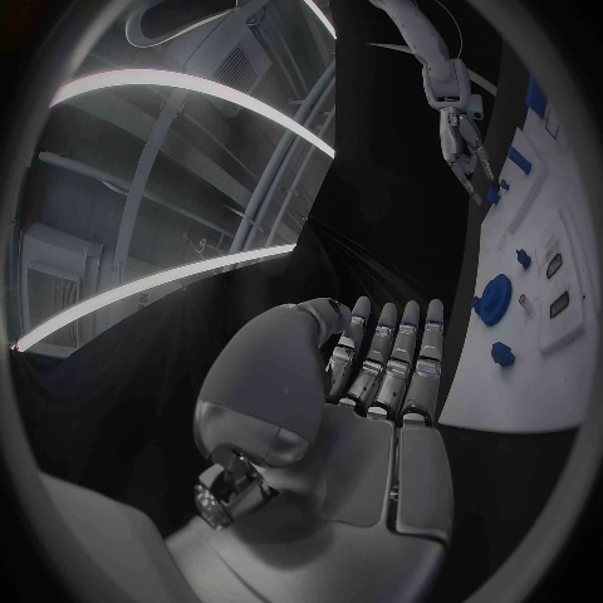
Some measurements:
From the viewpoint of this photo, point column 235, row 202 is 2.29 m away.
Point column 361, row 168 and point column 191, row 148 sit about 1.80 m from each other.
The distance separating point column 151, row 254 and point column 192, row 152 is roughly 1.19 m.
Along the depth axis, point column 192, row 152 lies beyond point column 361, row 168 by 0.19 m.
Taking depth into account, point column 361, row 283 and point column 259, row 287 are 0.68 m apart.
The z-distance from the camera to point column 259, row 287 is 1.03 m.
